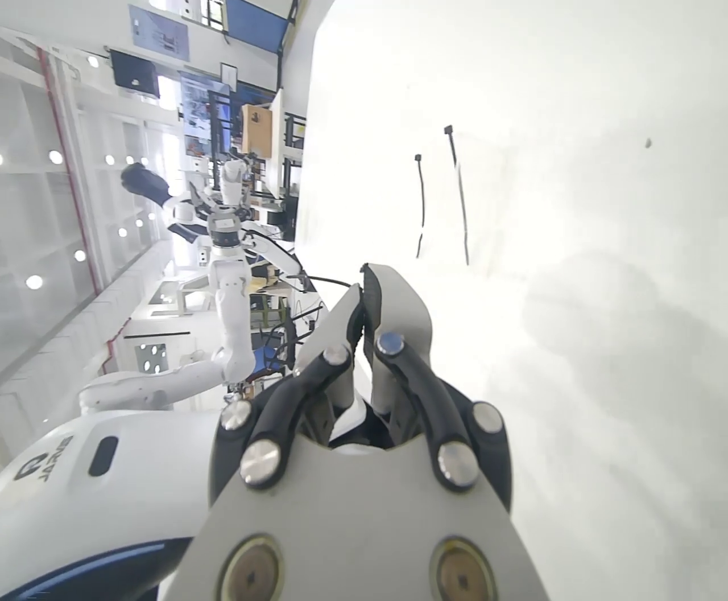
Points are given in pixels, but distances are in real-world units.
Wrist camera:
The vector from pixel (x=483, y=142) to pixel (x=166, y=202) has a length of 206.9 cm.
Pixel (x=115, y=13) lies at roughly 366.7 cm from the camera.
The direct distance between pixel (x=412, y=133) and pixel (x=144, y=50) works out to 636.0 cm.
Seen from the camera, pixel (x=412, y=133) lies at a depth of 27.9 cm.
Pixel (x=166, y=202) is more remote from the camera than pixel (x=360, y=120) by 124.5 cm.
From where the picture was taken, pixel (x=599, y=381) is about 12.6 cm away.
